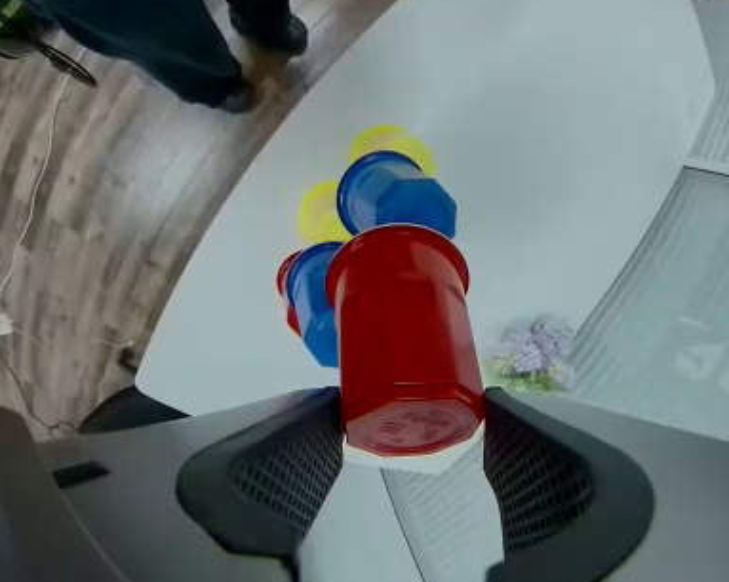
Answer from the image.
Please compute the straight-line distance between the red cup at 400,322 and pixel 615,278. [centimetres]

Roughly 58.4 cm

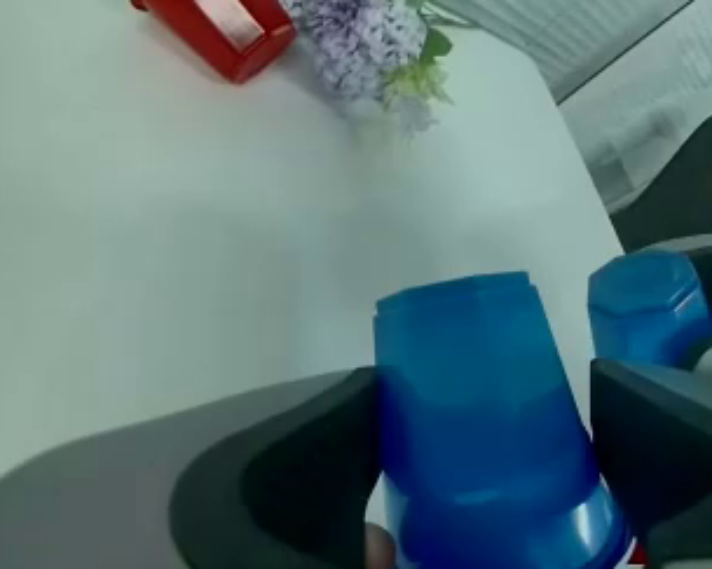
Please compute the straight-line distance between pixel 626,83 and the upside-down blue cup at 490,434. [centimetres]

Roughly 79.4 cm

